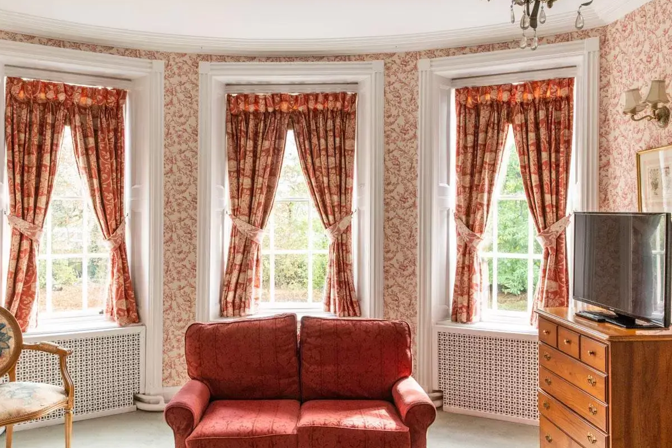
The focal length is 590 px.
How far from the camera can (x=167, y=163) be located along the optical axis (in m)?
4.79

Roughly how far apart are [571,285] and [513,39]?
1941mm

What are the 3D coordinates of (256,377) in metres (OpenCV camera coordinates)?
(-0.50, 0.96, 3.70)

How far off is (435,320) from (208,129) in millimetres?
2479

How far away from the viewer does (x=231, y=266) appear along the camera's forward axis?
513cm

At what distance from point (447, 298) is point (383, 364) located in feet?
5.11

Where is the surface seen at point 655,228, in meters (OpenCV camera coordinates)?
(1.60, 0.02, 3.06)

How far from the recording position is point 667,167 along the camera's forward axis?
140 inches

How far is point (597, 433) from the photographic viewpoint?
313 cm

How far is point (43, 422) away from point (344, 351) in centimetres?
244

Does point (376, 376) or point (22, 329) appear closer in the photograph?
point (376, 376)

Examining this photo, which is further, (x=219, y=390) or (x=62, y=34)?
(x=62, y=34)

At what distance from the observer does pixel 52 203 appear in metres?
4.71

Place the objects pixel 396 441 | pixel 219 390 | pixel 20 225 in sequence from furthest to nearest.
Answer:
pixel 20 225 → pixel 219 390 → pixel 396 441

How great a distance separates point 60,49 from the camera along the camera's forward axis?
173 inches

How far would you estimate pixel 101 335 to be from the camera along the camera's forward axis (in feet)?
15.0

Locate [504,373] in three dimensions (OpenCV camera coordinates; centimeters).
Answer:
(132, 117, 474)

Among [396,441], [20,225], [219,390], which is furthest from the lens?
[20,225]

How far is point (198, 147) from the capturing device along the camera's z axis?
4861mm

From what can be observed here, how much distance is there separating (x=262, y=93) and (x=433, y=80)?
1.48 meters

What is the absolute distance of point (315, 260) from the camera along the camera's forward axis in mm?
5374

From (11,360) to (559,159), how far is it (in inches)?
168
